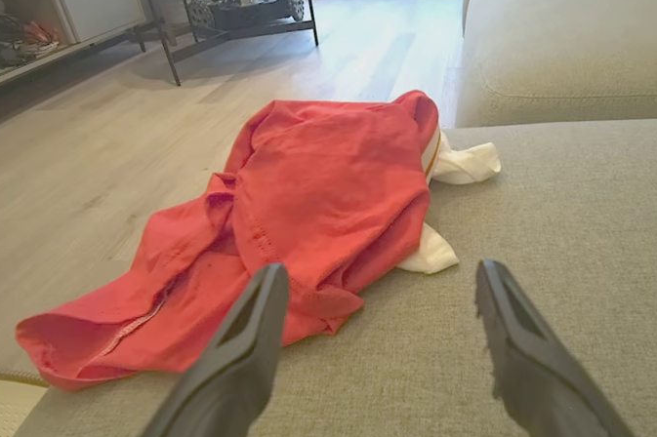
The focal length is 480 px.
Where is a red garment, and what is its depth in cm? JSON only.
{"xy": [315, 198], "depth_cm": 28.0}
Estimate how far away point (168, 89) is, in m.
1.863
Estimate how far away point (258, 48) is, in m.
2.229
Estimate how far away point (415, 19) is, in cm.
235.6
